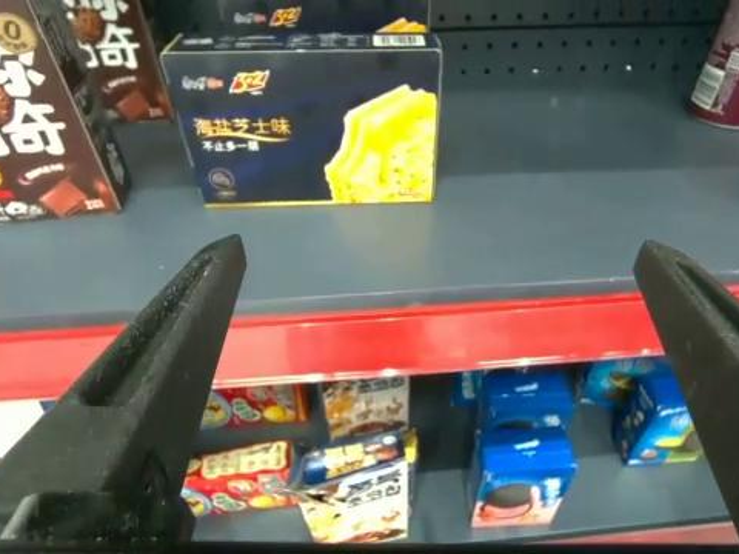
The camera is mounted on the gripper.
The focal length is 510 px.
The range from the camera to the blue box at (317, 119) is 31.3 cm.
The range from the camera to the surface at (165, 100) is 44.4 cm.
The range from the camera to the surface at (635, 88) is 49.5 cm.
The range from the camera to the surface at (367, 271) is 30.6 cm.
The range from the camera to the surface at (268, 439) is 66.3 cm.
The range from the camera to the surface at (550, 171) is 38.6 cm.
